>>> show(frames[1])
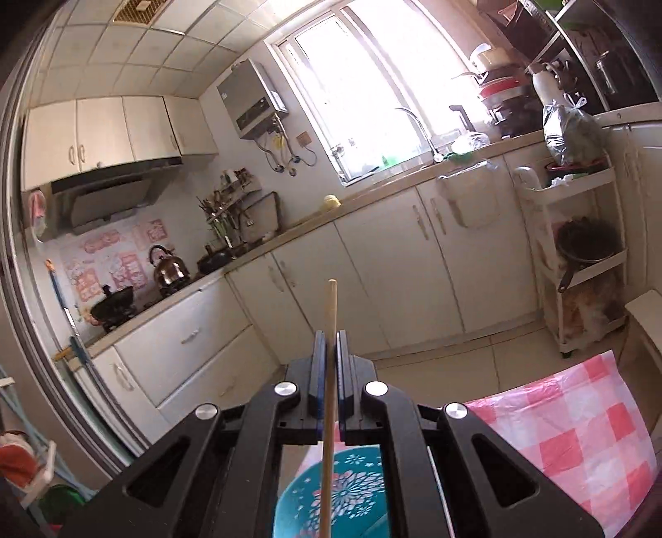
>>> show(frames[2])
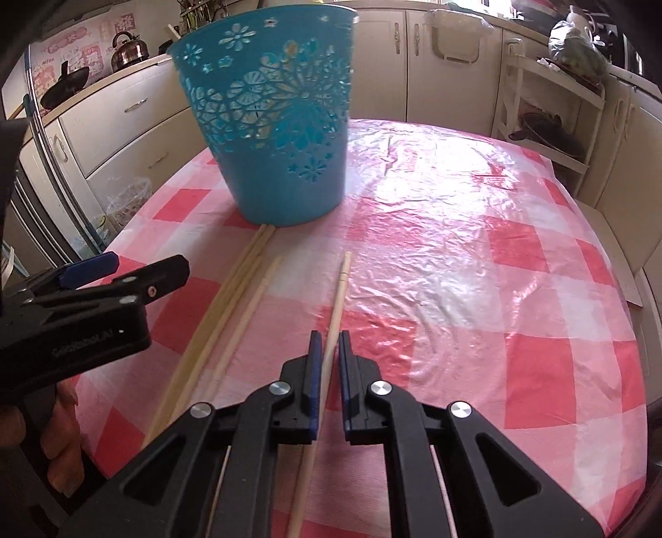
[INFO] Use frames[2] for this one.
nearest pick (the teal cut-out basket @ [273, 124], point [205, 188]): the teal cut-out basket @ [273, 124]
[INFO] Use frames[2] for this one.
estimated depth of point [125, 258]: 19.3 centimeters
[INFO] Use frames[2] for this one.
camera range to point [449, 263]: 16.1 centimeters
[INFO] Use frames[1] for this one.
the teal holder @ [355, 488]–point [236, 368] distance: 127.2 centimeters
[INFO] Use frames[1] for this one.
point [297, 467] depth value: 80.1 centimeters
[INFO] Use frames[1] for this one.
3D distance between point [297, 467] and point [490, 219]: 117.8 centimeters
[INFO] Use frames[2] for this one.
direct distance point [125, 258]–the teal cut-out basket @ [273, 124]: 19.7 centimeters
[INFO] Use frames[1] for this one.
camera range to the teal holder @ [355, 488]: 17.6 centimeters
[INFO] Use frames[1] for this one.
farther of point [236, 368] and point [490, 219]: point [236, 368]
